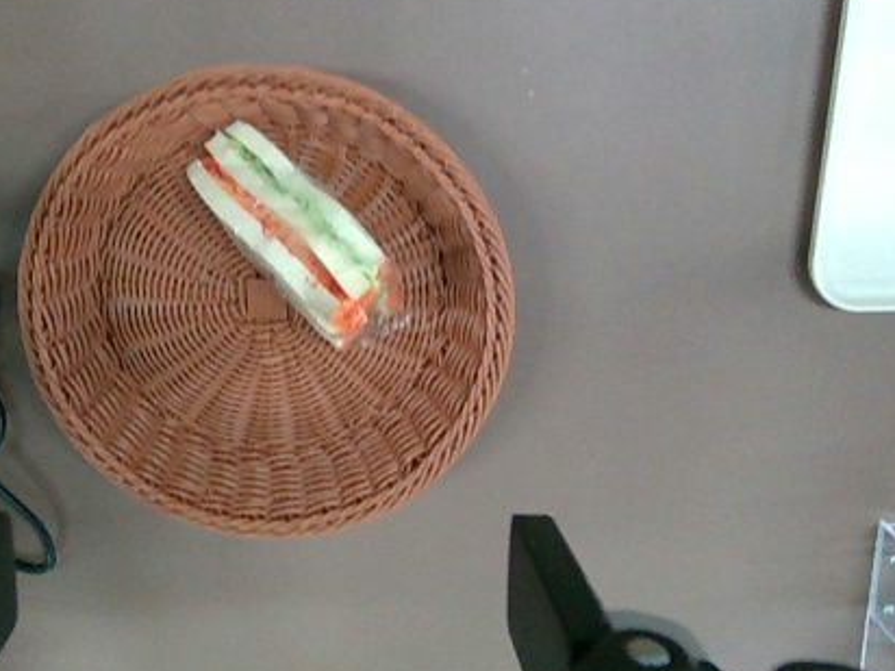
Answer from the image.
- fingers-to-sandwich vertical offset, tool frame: up by 1.6 centimeters
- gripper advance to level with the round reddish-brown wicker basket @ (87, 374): 36.6 centimeters
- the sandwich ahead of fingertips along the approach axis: 29.1 centimeters
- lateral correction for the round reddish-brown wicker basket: left
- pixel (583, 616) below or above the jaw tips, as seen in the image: below
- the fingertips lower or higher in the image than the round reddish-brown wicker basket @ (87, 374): lower
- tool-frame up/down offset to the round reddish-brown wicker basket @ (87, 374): down by 8.4 centimeters
